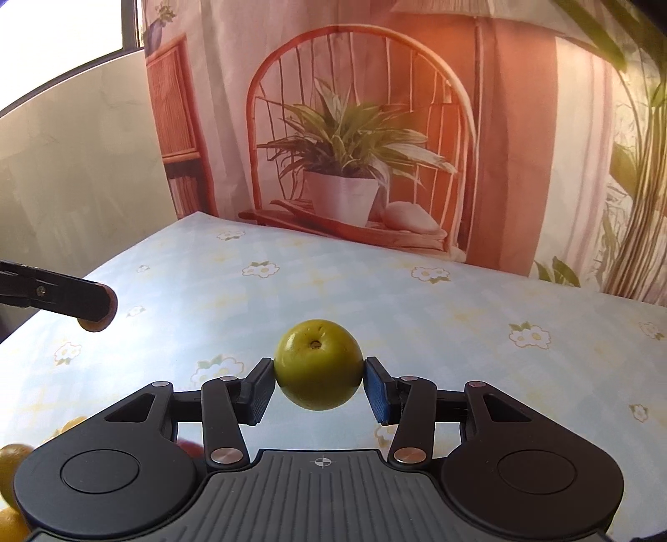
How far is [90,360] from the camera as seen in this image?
0.851ft

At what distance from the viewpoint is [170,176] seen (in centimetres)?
71.0

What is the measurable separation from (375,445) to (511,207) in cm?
37.4

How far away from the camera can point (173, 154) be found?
65.8cm

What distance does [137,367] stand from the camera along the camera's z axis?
0.251 meters

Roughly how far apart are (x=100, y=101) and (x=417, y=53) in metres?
0.928

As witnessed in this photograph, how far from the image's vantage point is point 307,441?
0.189 m

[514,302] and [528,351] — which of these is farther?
[514,302]

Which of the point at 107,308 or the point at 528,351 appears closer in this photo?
the point at 107,308

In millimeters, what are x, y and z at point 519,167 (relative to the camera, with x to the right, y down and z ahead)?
(271, -168, 335)

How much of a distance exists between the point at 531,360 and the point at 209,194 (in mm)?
687

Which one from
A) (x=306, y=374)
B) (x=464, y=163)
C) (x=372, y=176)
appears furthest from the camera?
(x=372, y=176)

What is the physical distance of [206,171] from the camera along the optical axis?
63.4 centimetres

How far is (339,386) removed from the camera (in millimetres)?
130

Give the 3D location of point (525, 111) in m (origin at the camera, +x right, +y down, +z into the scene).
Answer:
(0.264, -0.233, 0.285)

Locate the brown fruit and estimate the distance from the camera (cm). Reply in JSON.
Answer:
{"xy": [94, 324], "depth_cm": 13.1}

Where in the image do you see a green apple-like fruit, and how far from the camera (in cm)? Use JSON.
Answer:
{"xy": [319, 363], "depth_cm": 12.9}

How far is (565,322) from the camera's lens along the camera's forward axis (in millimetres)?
246

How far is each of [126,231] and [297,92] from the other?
0.797 meters
